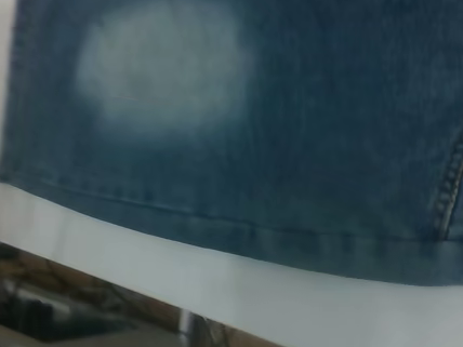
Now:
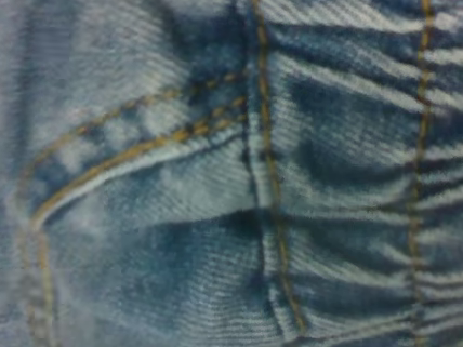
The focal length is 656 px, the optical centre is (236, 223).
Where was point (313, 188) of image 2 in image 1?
out of view
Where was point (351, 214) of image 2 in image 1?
out of view
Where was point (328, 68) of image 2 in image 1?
out of view
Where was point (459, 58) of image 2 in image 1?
out of view
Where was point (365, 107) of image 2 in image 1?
out of view
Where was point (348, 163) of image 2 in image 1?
out of view
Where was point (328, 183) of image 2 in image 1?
out of view
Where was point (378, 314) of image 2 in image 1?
out of view
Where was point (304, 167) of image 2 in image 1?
out of view
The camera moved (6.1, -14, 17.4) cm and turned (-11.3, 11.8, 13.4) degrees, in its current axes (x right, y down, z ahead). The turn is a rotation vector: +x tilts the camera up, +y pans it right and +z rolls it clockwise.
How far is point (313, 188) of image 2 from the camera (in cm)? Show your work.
In image 1: out of view, so can't triangulate
Depth ≈ 11.7 cm
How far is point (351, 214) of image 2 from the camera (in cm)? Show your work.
In image 1: out of view, so can't triangulate
Depth ≈ 11.7 cm
